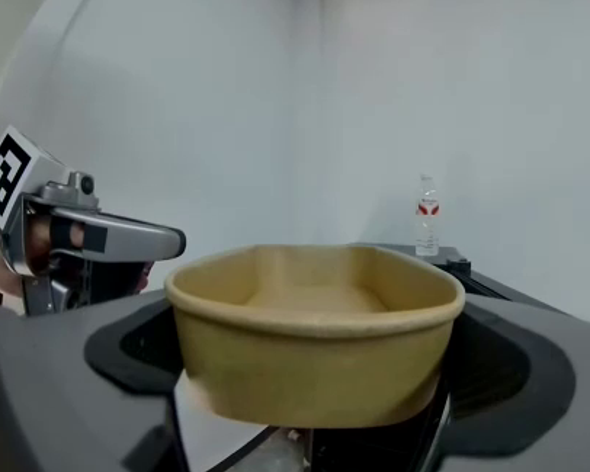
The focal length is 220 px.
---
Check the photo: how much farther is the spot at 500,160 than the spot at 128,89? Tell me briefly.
11 cm.
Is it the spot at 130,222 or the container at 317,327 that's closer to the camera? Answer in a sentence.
Pretty sure it's the container at 317,327.
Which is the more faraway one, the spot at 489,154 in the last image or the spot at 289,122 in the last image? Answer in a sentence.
That's the spot at 289,122 in the last image.
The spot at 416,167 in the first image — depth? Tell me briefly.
Close to 72 cm.
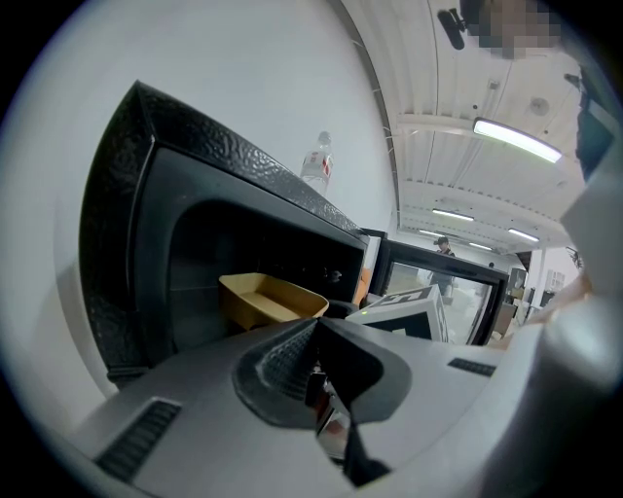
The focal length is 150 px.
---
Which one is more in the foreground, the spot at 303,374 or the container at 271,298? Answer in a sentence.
I'd say the spot at 303,374.
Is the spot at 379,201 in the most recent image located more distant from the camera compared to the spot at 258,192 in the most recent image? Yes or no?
yes
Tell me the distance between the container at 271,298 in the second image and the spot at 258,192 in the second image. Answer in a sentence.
It comes to 24 cm.
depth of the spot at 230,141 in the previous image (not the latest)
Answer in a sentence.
It's 72 cm away.
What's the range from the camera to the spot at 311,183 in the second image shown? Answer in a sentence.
It's about 30 cm away.
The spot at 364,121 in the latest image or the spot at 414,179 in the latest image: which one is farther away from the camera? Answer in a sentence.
I think the spot at 414,179 in the latest image.
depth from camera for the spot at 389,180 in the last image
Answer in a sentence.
The spot at 389,180 in the last image sits about 248 cm away.
